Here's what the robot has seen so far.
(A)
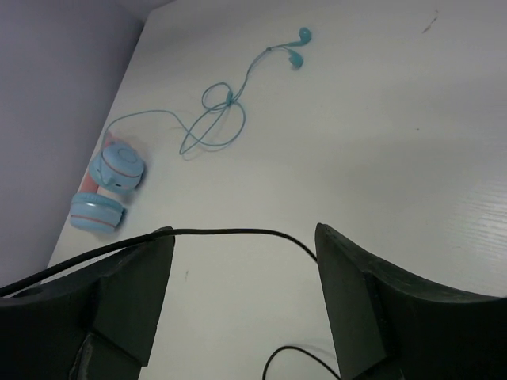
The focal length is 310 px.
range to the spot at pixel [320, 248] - 136 mm
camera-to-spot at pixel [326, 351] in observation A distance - 265 mm
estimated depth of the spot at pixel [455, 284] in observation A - 224 mm
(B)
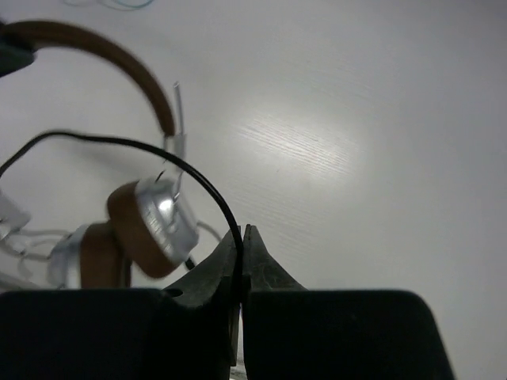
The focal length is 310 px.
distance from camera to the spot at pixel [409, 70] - 447 mm
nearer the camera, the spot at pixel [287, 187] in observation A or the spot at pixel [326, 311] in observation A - the spot at pixel [326, 311] in observation A
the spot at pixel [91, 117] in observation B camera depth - 388 mm
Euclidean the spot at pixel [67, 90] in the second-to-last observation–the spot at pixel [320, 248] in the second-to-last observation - 770 mm
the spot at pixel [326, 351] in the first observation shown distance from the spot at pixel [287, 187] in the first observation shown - 163 mm
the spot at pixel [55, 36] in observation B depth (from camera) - 184 mm
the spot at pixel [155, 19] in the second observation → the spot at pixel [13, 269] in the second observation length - 356 mm
